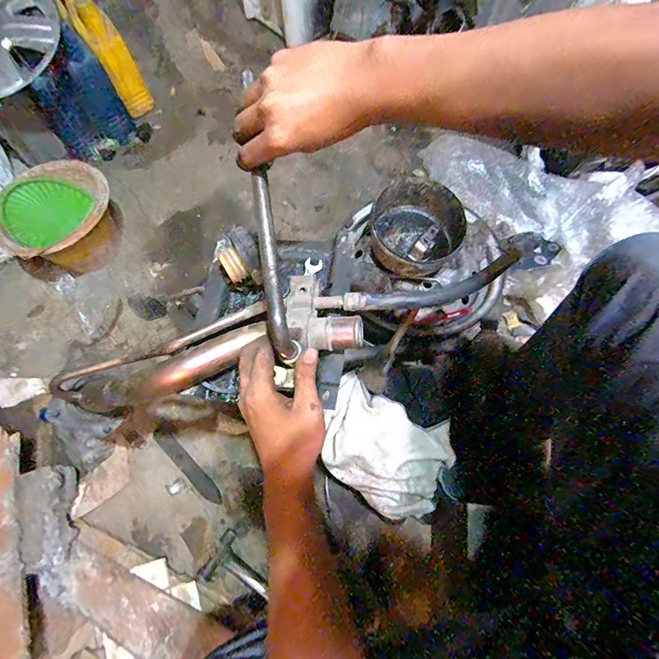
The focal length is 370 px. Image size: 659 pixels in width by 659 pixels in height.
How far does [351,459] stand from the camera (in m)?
0.641

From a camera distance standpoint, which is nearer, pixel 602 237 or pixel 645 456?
pixel 645 456

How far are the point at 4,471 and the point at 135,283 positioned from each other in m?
0.453

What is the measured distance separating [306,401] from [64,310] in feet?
2.668

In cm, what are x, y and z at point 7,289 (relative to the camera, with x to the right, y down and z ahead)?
(-74.7, -9.4, 86.7)

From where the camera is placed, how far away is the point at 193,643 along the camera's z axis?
23.37 inches

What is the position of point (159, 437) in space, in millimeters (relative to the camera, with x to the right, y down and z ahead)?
(-350, 222, 769)

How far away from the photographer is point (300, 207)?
1.067 m

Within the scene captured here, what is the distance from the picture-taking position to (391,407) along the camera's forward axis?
0.667 metres

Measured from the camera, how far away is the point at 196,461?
2.491ft

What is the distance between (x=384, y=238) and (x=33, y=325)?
0.838 metres

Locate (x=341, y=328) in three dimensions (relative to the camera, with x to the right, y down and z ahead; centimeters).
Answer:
(1.2, -0.1, 38.4)

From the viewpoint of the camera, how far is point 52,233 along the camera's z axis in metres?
0.813

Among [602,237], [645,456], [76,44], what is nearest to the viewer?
[645,456]

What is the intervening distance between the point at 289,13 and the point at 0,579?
154.8cm

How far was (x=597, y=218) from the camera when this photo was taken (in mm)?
874

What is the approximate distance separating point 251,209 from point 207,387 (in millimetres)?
750

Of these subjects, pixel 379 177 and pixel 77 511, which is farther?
pixel 379 177

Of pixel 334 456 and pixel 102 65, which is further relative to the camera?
pixel 102 65

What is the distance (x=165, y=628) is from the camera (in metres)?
0.605

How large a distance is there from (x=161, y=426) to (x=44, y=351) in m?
0.340

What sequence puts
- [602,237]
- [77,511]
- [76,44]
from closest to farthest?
[77,511] → [602,237] → [76,44]

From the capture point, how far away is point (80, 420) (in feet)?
2.472
